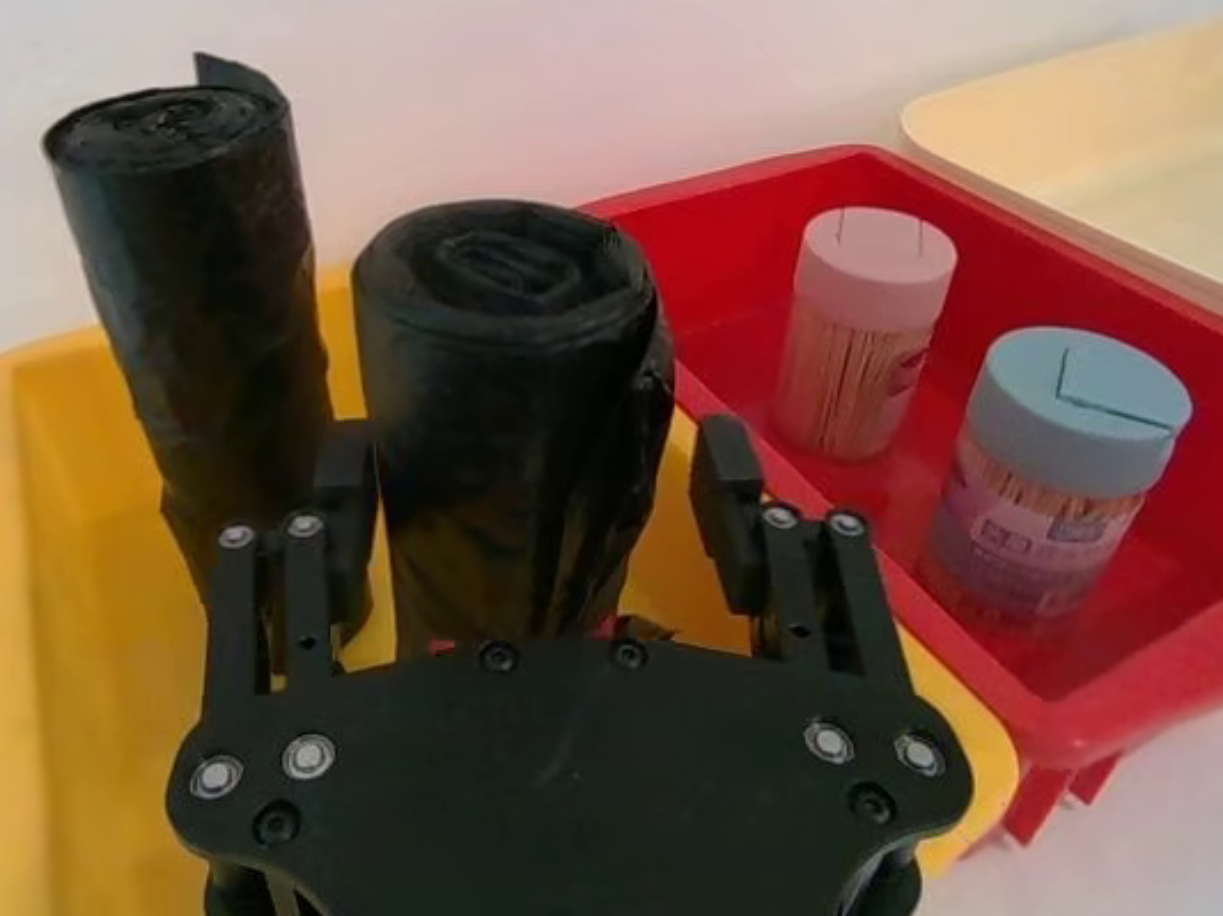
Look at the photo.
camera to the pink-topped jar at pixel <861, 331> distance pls ~34.1 cm
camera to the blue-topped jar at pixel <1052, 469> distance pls ~25.7 cm
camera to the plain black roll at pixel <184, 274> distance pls ~18.5 cm
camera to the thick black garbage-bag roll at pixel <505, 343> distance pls ~14.2 cm
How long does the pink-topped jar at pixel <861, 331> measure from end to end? ~10.1 cm
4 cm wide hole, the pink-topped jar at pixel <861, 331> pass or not nope
